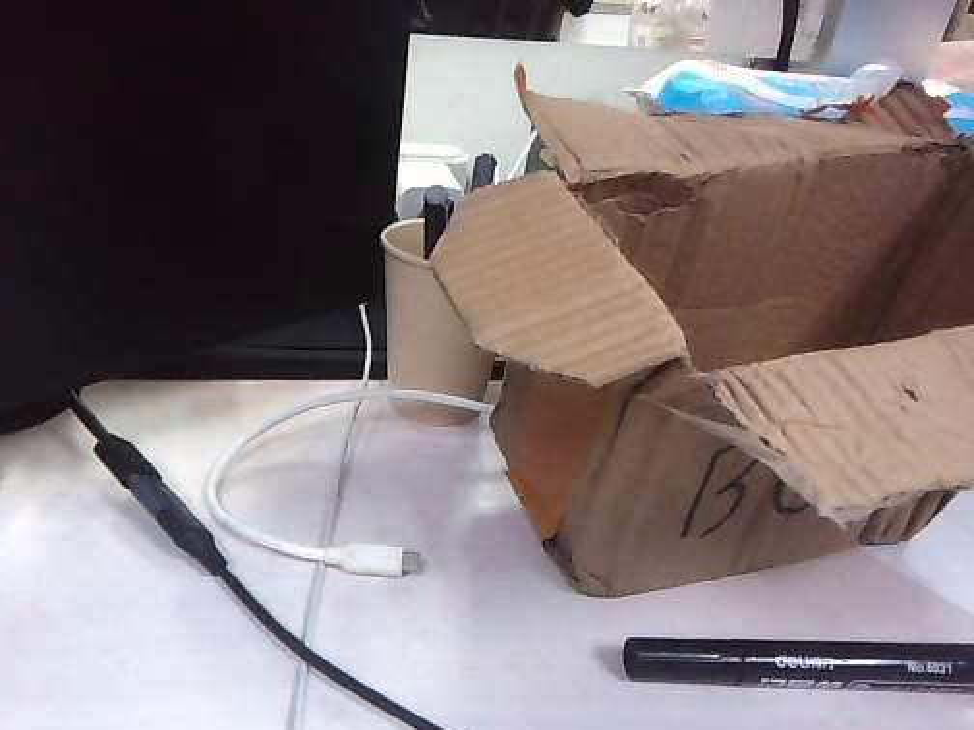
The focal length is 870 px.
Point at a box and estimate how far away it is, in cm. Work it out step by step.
Pixel: (727, 308)
Endpoints: (703, 114), (703, 578)
Apparent size = 578 - 114 = 464 px
Physical size: about 19.4 cm
Distance = focal length * physical size / apparent size = 870 * 19.4 / 464 = 36.4 cm
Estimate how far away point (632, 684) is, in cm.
31.9
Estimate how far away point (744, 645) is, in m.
0.32
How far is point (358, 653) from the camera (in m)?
0.32
